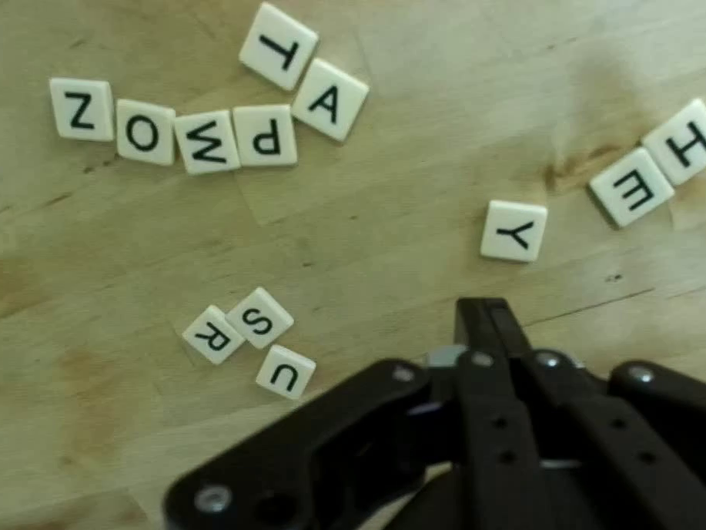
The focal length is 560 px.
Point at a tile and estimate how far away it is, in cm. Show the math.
Location: (689, 141)
Endpoints: (670, 119), (705, 167)
Apparent size = sqrt((705 - 670)^2 + (167 - 119)^2) = 59 px
Actual size: about 1.8 cm
Depth = focal length * actual size / apparent size = 560 * 1.8 / 59 = 17.1 cm
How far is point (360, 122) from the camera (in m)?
0.178
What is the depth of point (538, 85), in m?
0.168
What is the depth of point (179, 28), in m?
0.173
